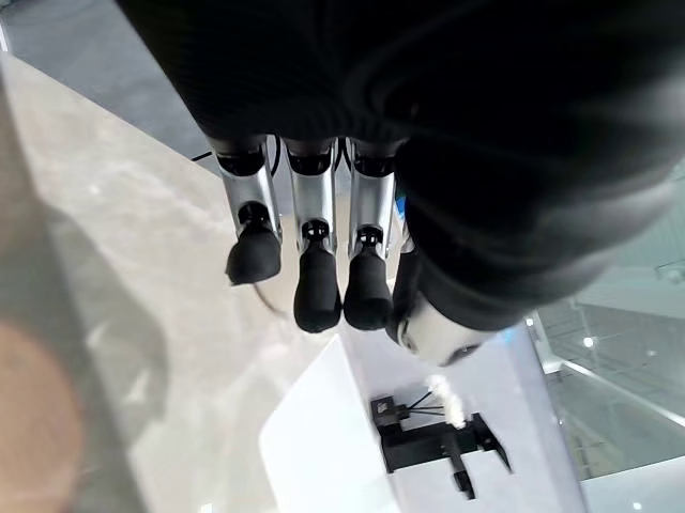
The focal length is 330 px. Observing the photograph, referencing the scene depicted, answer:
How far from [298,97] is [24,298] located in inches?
5.14

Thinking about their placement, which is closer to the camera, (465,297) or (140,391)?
(465,297)

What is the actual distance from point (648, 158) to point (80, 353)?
0.169 m

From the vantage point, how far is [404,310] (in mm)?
125

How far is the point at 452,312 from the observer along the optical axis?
8.9cm

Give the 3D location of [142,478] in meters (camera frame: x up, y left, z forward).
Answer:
(-0.081, 0.084, 0.137)

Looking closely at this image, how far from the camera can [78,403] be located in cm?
12.8

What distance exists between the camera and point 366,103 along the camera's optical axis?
0.063m

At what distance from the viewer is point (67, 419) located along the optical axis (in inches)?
4.96

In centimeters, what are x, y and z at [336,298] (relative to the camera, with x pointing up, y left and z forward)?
(-0.8, 0.5, 13.6)

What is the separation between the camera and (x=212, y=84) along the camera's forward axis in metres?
0.070

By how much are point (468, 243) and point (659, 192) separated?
0.094 ft

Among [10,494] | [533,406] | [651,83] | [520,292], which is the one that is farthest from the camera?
[533,406]

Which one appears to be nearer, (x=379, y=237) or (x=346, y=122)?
(x=346, y=122)

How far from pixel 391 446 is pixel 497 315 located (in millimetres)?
560

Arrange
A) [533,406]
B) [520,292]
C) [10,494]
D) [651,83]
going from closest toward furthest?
[651,83] < [520,292] < [10,494] < [533,406]

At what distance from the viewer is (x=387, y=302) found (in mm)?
132

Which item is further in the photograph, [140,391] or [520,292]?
[140,391]

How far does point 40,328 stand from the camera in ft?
0.413

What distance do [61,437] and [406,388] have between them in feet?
1.833

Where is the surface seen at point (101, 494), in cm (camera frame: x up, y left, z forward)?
(-8.2, 9.4, 12.7)

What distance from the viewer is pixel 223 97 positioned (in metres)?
0.073

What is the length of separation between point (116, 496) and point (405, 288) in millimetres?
137
